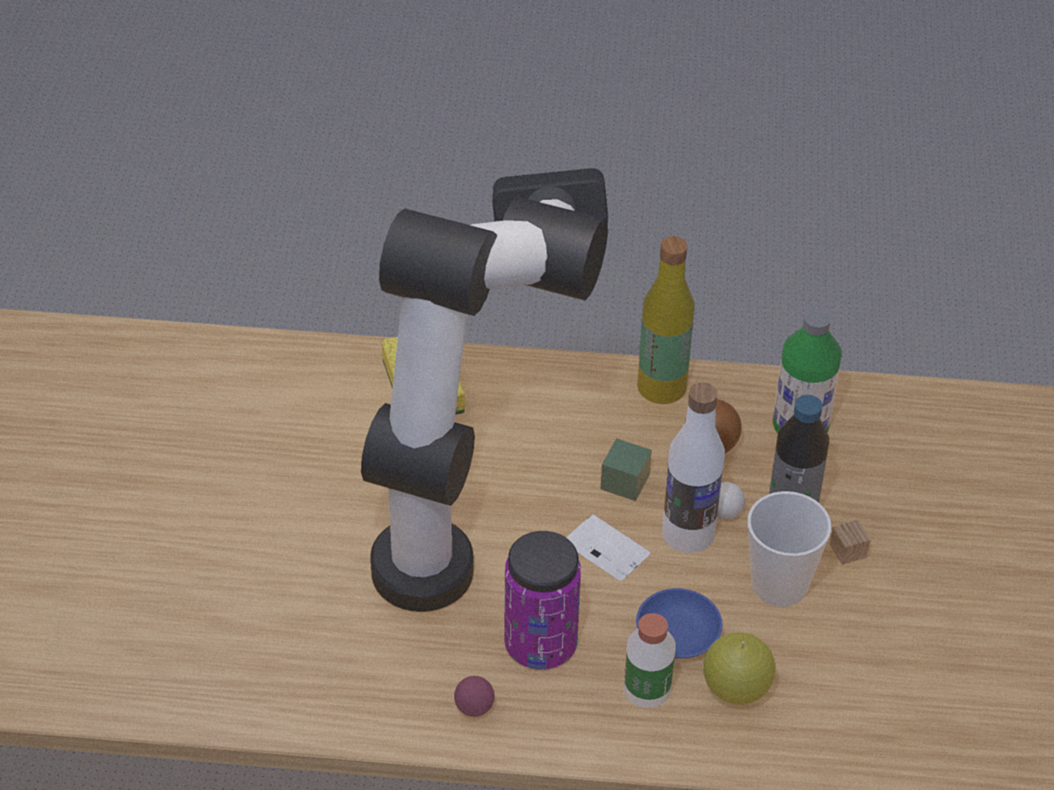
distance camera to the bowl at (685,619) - 7.8 ft
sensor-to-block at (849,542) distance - 7.9 ft
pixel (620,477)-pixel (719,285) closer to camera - Pixel (620,477)
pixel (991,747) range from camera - 7.5 ft
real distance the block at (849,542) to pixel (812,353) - 0.7 ft
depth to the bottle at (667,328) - 8.2 ft
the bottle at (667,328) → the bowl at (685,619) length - 1.1 ft
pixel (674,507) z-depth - 7.9 ft
